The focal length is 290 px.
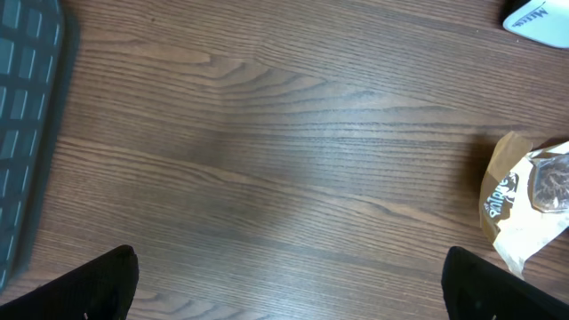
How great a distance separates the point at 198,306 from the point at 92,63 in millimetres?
305

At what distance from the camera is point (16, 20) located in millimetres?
229

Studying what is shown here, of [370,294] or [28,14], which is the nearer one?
[28,14]

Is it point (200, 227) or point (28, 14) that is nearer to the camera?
point (28, 14)

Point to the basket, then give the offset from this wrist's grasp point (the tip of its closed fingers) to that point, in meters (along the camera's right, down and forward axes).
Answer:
[27,106], offset (-0.235, -0.084, 0.165)

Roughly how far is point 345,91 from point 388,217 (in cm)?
15.5

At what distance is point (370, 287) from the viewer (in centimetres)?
34.5

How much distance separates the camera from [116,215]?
0.33 metres

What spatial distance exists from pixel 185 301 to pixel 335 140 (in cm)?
26.1

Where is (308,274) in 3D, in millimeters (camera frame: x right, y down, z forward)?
(27, 134, 342)

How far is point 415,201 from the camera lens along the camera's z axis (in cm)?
33.7

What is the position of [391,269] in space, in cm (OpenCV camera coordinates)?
(12.6, 13.0, 34.3)

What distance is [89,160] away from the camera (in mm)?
328

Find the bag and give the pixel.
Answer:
(524, 200)

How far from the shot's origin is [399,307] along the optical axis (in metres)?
0.35

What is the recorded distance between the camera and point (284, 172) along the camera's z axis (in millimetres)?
332

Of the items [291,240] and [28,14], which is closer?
[28,14]

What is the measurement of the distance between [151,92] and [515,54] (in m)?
0.41

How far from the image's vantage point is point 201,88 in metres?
0.32
